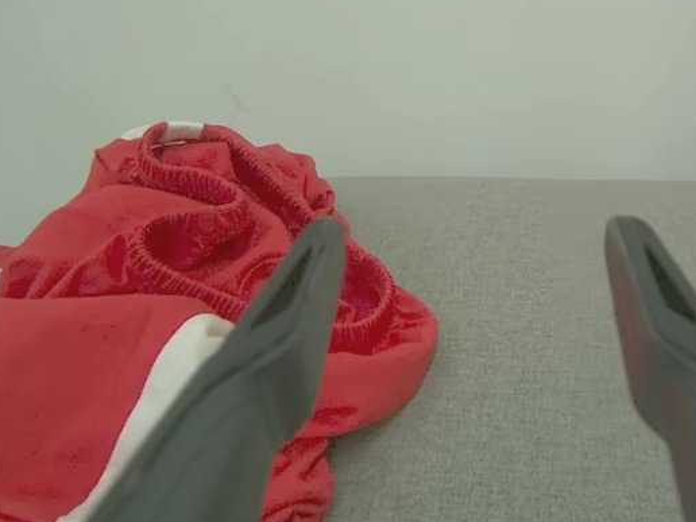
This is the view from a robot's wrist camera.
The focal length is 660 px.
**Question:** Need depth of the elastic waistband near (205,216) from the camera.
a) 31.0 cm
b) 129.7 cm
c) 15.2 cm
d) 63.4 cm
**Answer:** a

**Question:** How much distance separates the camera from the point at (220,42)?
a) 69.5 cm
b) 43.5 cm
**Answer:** a

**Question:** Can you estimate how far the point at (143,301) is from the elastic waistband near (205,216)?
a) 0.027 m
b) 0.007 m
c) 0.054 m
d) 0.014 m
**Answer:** c

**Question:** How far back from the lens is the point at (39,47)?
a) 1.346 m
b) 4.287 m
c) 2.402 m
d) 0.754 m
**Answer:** d

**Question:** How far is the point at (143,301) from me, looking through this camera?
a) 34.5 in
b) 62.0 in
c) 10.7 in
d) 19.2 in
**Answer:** c

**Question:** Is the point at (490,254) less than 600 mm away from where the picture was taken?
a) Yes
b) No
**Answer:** a

